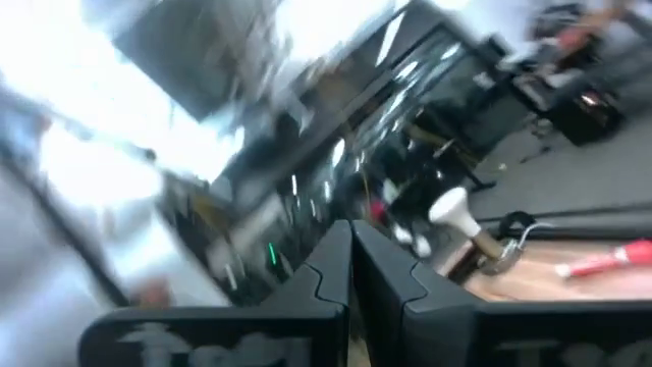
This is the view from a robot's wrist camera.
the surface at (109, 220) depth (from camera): 277.0cm.
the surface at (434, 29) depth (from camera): 451.7cm.
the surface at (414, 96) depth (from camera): 455.4cm.
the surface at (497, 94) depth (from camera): 486.2cm.
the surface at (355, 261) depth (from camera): 9.2cm.
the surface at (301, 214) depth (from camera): 379.9cm.
